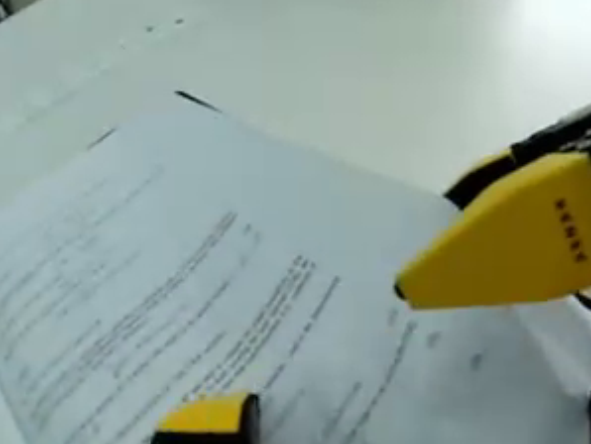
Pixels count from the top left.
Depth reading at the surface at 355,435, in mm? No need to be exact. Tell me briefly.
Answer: The surface at 355,435 appears at a camera distance of 121 mm.
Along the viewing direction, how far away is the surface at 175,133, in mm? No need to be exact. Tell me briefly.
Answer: Looking through the camera, the surface at 175,133 is about 249 mm away.
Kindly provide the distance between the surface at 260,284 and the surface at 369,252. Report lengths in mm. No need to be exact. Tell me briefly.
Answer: The Euclidean distance from the surface at 260,284 to the surface at 369,252 measures 46 mm.
